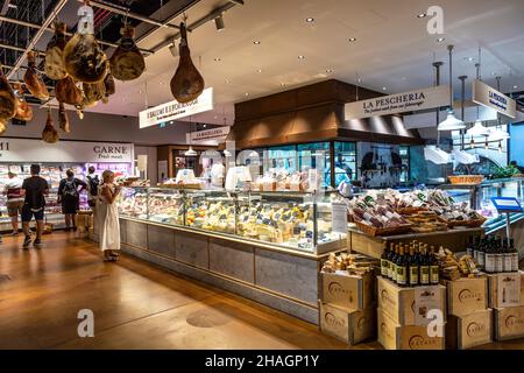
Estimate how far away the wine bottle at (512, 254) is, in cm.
297.7
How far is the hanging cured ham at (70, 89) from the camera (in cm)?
351.2
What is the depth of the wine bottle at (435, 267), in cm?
267.2
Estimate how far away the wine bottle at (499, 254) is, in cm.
295.3
